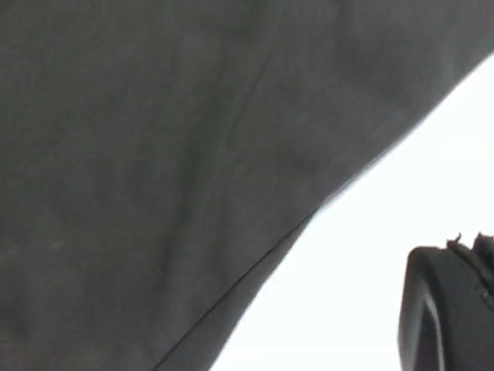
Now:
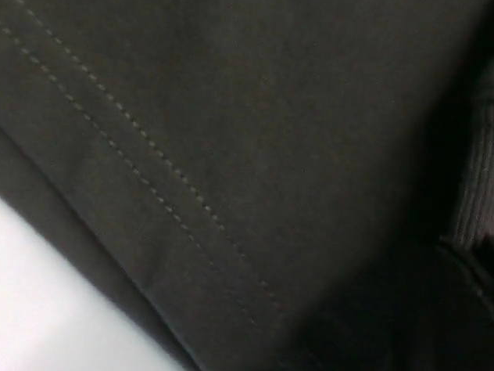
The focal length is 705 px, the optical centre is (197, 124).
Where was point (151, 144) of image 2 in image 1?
out of view
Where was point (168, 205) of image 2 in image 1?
out of view
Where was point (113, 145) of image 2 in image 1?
out of view
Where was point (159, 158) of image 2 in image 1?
out of view
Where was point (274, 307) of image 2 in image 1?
out of view
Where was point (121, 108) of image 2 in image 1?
out of view
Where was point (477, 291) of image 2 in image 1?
on the gripper
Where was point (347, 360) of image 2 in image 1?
out of view
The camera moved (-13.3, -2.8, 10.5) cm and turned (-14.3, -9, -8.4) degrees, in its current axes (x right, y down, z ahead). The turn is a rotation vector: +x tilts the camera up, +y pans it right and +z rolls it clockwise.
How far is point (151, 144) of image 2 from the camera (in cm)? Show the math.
Match in image 1: out of view, so can't triangulate
Estimated depth ~ 15.4 cm
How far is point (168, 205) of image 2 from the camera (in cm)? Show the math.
Match in image 1: out of view, so can't triangulate
Estimated depth ~ 15.4 cm
